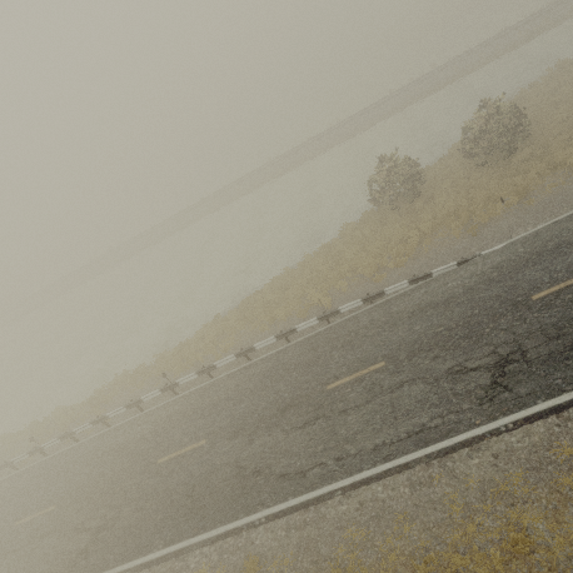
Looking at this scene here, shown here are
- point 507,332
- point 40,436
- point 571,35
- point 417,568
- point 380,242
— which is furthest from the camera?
point 571,35

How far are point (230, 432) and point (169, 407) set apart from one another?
194 inches

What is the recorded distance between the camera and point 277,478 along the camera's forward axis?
476 inches

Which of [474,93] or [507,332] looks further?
[474,93]

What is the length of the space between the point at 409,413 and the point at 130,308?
29.4 metres

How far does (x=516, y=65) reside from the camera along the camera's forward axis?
32159mm

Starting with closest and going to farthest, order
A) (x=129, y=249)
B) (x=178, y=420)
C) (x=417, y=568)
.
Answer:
(x=417, y=568) → (x=178, y=420) → (x=129, y=249)

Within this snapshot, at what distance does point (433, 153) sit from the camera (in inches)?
1058

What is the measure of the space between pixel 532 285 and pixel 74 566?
18.1 m

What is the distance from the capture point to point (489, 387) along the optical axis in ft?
34.6

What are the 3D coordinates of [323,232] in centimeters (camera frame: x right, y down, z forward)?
(251, -349, 2635)

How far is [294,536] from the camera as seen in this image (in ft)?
34.6

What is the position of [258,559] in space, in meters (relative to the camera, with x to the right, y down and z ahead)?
(-0.73, 7.35, 10.43)

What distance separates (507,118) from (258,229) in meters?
19.9

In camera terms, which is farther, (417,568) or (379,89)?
(379,89)

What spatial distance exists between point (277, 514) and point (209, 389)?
7.61 meters

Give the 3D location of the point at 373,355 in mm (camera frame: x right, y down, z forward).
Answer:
(3135, 2501, 13910)

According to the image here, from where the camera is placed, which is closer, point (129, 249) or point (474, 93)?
point (474, 93)

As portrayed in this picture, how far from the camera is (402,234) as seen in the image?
19714 millimetres
